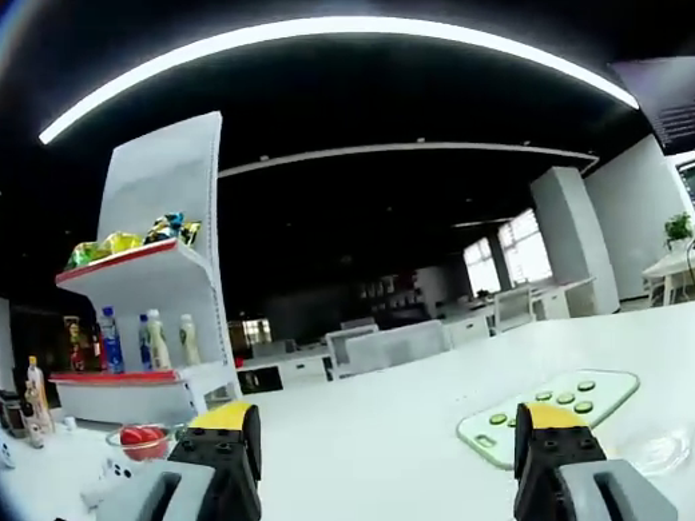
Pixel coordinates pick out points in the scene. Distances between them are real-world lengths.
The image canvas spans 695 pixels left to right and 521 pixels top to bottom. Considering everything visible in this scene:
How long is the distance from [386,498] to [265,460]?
0.26m

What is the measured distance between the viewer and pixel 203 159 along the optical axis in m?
1.12

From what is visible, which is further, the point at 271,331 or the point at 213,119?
the point at 271,331

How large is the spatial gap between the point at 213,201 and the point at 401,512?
1.21 m

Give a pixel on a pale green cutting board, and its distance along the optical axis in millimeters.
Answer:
(484, 436), 308 millimeters

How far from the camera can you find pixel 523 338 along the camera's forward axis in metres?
0.88

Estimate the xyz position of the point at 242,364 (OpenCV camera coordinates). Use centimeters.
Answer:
(-99.9, 94.1, 238.5)

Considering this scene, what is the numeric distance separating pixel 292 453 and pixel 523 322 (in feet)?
8.86

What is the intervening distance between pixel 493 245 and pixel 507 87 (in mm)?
3393

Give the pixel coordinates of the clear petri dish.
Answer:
(658,450)

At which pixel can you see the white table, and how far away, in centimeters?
(390,450), 36.0 centimeters

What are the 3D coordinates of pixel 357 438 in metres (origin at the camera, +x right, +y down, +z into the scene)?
(0.009, 0.320, 0.438)

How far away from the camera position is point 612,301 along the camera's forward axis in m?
2.87

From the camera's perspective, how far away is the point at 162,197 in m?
1.06

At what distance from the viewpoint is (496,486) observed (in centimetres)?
19.1

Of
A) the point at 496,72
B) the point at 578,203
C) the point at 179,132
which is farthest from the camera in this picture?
the point at 578,203

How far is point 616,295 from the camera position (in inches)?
113.80

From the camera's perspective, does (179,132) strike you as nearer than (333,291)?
Yes

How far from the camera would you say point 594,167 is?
3470 millimetres

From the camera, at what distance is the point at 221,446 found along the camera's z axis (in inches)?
2.73
